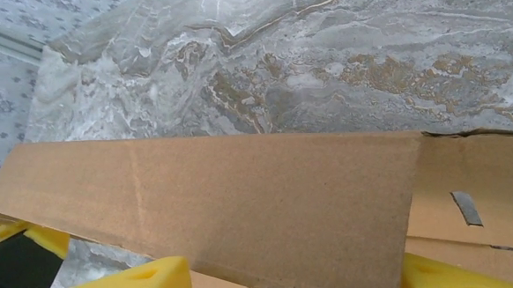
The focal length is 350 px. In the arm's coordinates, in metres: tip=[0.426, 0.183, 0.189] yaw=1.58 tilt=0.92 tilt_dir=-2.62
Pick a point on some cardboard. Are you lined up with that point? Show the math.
Cardboard: pixel (298, 217)
Where the gripper would land if lowered straight down: (284, 270)
Gap right in the image ≈ 0.008 m
Gap up in the image ≈ 0.013 m
Image right, in the arm's axes = (cos(yaw), sin(yaw)) = (cos(1.58), sin(1.58)) = (-0.009, 1.000)
Image up, in the arm's axes = (-sin(yaw), cos(yaw)) = (-1.000, -0.009)
Move = gap right × image right + gap up × image up = 0.008 × (-0.009, 1.000) + 0.013 × (-1.000, -0.009) = (-0.013, 0.008) m
New position = tip + move = (0.426, 0.183) + (-0.013, 0.008) = (0.413, 0.191) m
Distance to move = √((-0.013)² + 0.008²) = 0.015 m
Lined up (within 0.02 m)? 0.015 < 0.02, so yes
